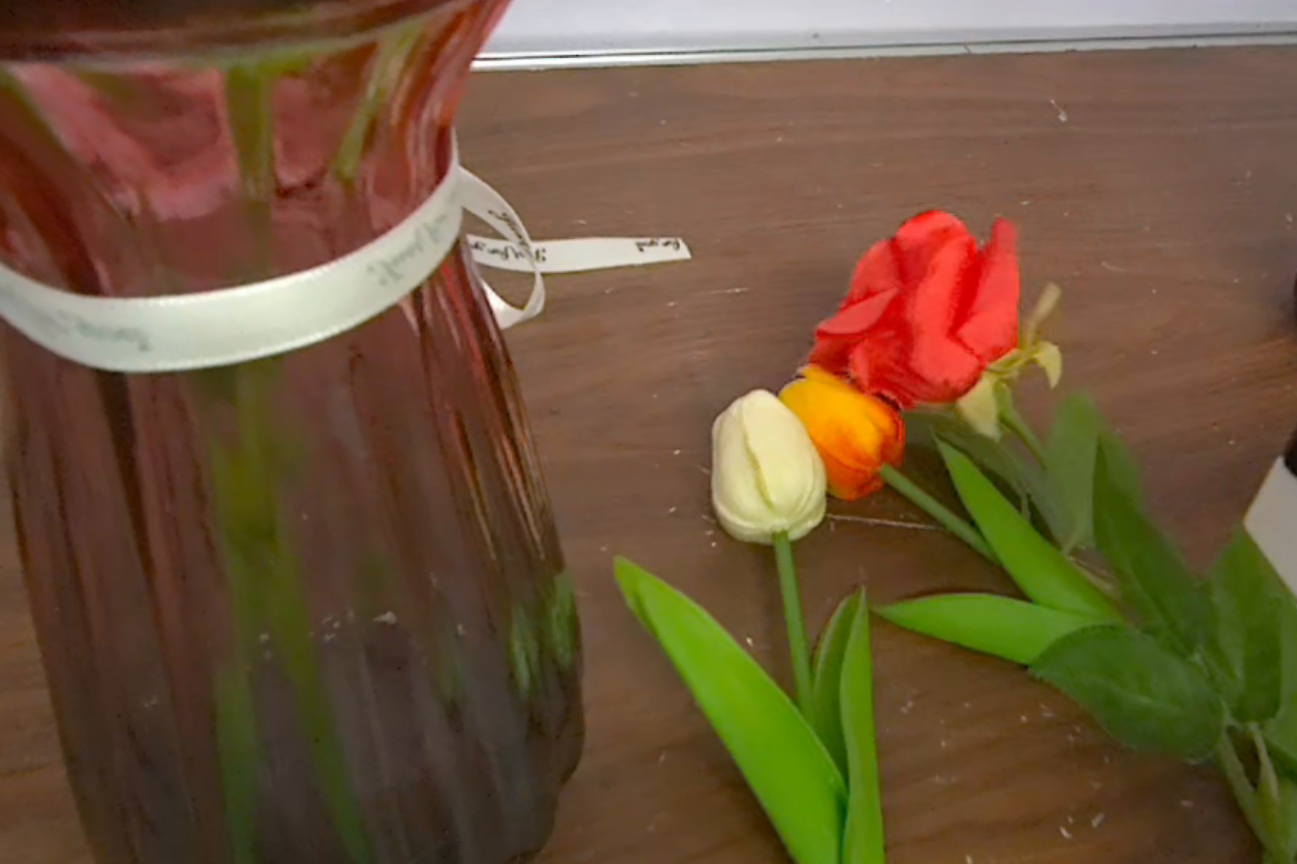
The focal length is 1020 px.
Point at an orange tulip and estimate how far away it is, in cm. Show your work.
Position in the image: (851, 422)
Opposite edges: (817, 367), (878, 476)
Size in pixels = √((878 - 817)² + (476 - 367)²) = 125 px
Physical size ≈ 3.8 cm
Depth = focal length · physical size / size in pixels = 1020 · 3.8 / 125 = 31.0 cm
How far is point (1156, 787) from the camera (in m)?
0.290
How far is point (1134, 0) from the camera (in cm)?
64.5
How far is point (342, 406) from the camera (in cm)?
13.6
